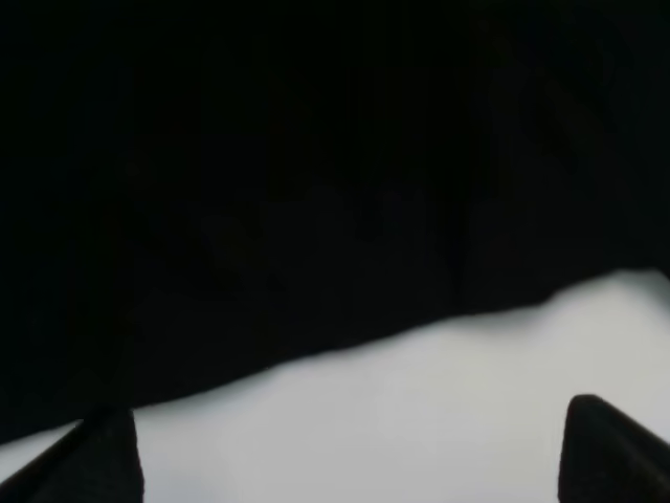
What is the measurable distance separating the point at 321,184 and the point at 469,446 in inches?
3.97

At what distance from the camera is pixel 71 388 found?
0.175m

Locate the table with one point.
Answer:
[418,389]

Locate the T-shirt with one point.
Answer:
(315, 157)

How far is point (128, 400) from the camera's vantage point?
0.178 m

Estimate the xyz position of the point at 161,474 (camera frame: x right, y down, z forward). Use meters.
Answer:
(-0.052, 0.065, 0.190)

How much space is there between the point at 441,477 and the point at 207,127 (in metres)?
0.133

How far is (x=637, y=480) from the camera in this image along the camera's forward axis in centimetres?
9.2

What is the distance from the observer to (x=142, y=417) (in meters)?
0.184

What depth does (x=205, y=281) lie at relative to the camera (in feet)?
0.563

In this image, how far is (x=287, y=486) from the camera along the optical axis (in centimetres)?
19.8

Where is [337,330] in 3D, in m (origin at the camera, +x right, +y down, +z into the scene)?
(0.000, 0.022, 0.184)

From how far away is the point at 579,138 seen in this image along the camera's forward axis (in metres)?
0.179

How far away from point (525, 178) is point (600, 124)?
26 millimetres

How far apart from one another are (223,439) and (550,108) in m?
0.131

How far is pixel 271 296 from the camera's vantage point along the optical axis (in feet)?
0.579
